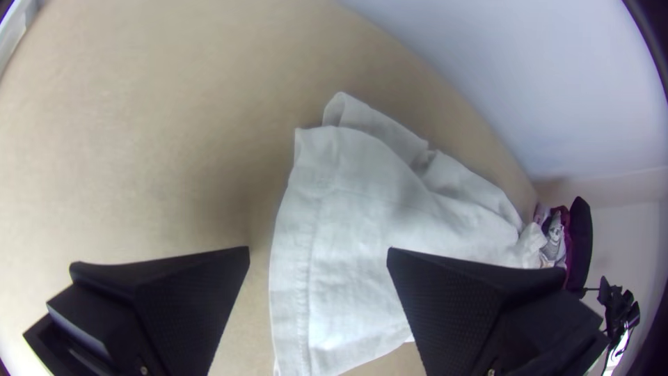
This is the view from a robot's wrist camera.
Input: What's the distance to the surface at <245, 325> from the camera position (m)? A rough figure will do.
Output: approximately 0.12 m
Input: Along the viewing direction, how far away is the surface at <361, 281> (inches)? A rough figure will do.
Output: approximately 6 in
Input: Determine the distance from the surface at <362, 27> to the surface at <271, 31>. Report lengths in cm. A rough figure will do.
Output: approximately 9 cm
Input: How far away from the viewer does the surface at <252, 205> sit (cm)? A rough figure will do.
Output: approximately 12 cm
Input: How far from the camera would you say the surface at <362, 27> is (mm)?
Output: approximately 179 mm
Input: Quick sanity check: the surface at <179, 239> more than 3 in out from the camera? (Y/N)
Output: Y
